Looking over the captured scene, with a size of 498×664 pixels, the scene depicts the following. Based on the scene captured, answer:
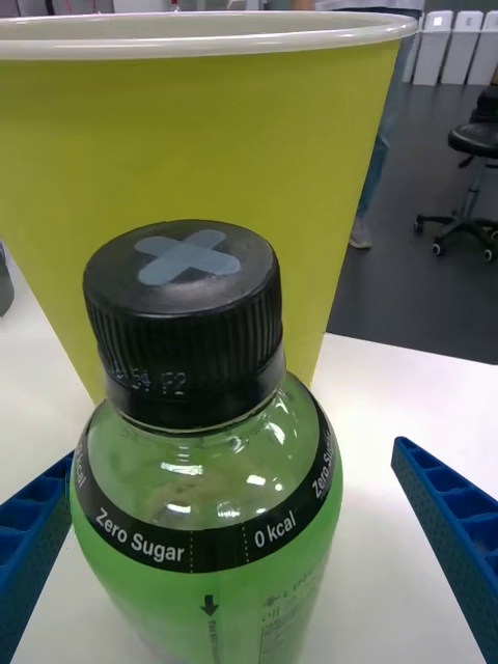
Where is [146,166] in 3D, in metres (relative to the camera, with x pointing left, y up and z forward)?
(0.030, 0.052, 0.125)

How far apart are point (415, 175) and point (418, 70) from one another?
108.95 inches

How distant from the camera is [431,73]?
14.499 ft

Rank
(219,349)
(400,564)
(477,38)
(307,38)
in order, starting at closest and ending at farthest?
(219,349) → (307,38) → (400,564) → (477,38)

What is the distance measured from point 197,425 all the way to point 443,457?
253mm

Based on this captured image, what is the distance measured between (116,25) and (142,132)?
18.7 cm

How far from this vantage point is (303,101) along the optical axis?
0.399ft

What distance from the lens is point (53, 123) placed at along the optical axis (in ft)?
0.39

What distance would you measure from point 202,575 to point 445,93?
574.9 cm

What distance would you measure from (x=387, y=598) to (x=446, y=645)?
1.15 inches

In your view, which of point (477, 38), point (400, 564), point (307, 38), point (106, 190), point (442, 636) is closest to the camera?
point (307, 38)

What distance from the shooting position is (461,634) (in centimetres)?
19.1

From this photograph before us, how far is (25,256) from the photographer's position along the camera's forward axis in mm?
174

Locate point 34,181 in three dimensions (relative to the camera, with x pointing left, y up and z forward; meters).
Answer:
(0.071, 0.052, 0.136)

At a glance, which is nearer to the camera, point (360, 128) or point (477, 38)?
point (360, 128)

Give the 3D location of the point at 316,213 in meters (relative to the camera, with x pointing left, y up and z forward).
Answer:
(-0.028, 0.048, 0.159)

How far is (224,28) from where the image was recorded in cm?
24.7

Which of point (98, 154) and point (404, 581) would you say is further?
point (404, 581)

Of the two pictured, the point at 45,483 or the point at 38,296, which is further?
the point at 38,296

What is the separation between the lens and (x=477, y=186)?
179.2 cm

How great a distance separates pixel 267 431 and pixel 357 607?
179 mm

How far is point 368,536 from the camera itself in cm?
22.7

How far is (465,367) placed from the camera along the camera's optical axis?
1.087 feet
